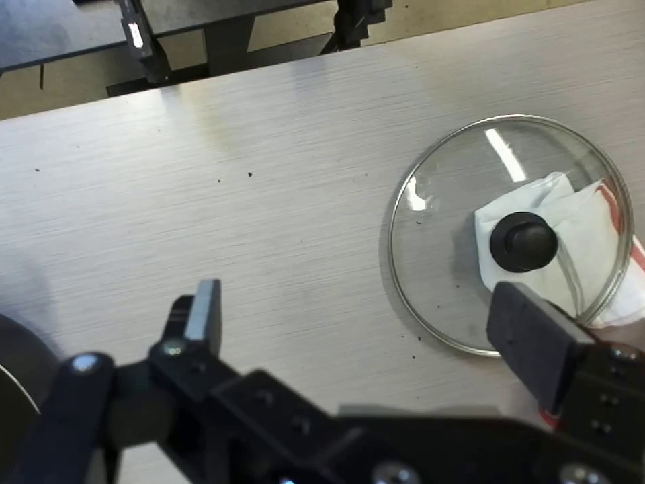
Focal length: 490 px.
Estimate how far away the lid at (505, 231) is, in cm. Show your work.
Physical size ≈ 26.3 cm
Endpoints: (391, 271), (626, 190)
Size in pixels = √((626 - 391)² + (271 - 190)²) = 249 px
Depth = focal length × physical size / size in pixels = 490 × 26.3 / 249 = 51.8 cm
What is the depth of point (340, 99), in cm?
49.1
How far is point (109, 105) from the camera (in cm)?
47.8
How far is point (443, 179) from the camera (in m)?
0.511
